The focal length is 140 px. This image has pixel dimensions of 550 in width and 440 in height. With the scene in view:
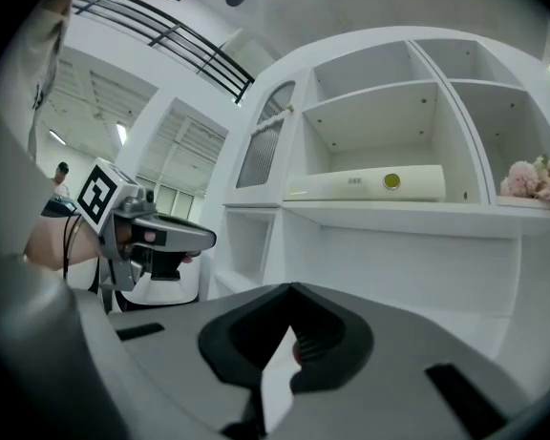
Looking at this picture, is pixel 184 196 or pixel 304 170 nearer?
pixel 304 170

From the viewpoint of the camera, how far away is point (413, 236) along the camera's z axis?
0.978 feet

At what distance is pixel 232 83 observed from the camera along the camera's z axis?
1.703 metres

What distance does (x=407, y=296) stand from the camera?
0.276 metres

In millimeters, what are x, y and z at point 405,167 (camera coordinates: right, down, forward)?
(207, -83, 169)

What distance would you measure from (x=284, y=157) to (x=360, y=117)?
262mm

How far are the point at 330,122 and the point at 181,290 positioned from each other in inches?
42.43

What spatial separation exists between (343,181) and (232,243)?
0.448 metres

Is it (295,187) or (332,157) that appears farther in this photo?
(332,157)

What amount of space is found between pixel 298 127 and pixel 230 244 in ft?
1.520

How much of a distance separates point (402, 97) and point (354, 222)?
0.352 m

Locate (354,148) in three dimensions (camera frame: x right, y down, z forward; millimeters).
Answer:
(296, -270, 457)

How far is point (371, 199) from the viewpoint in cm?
20.7

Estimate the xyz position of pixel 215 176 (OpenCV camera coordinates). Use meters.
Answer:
(-0.594, -0.428, 1.349)

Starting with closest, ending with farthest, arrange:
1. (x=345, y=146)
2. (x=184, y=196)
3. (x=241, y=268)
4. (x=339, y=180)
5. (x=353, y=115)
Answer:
(x=339, y=180)
(x=353, y=115)
(x=345, y=146)
(x=241, y=268)
(x=184, y=196)

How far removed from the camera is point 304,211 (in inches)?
13.00

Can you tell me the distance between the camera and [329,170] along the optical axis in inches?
20.54

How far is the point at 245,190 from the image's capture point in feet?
1.433

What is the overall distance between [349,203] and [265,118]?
1.560 feet

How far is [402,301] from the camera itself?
281 millimetres

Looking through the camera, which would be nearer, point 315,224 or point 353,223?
point 353,223

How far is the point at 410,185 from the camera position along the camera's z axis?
0.160 meters

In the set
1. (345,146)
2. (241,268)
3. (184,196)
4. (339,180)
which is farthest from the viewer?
(184,196)
